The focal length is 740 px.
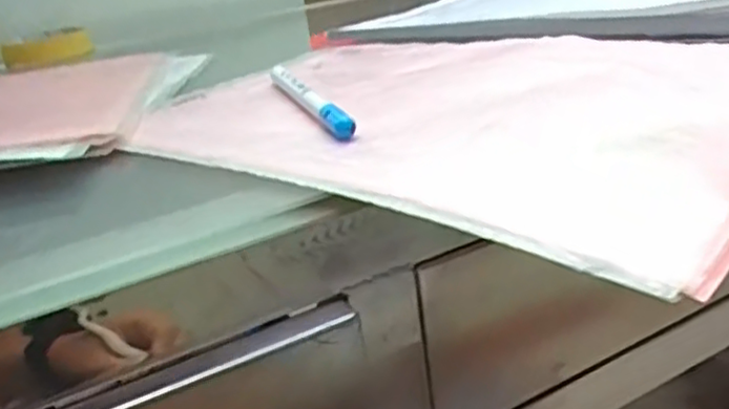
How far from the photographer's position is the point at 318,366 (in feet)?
0.83

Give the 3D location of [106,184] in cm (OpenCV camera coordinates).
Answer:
(-11.3, -0.9, 32.5)

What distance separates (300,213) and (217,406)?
0.228ft

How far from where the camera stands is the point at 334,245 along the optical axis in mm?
263

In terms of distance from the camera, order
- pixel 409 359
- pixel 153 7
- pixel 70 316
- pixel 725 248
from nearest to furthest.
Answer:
pixel 725 248, pixel 70 316, pixel 409 359, pixel 153 7

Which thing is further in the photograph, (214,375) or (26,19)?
(26,19)

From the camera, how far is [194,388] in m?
0.24

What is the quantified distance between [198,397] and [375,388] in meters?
0.07

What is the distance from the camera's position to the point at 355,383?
27.3 centimetres

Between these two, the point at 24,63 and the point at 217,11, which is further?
the point at 217,11

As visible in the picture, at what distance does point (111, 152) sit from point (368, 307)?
13.8 cm

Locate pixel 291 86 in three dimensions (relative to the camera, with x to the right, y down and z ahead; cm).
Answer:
(-3.7, -5.9, 37.2)

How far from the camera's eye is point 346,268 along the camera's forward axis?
269 mm

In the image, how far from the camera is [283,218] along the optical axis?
0.24 meters

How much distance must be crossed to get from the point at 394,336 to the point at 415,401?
0.03 meters

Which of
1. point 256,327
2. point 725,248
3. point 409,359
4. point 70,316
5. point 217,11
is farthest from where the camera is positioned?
point 217,11

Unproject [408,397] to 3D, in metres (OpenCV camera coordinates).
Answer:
(0.017, 0.076, 0.289)

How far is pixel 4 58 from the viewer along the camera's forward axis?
0.69m

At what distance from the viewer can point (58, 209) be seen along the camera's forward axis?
1.043ft

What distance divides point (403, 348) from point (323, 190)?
2.92 inches

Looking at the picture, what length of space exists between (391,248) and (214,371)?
76 mm

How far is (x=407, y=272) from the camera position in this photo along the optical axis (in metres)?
0.28

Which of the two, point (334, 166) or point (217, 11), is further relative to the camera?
point (217, 11)
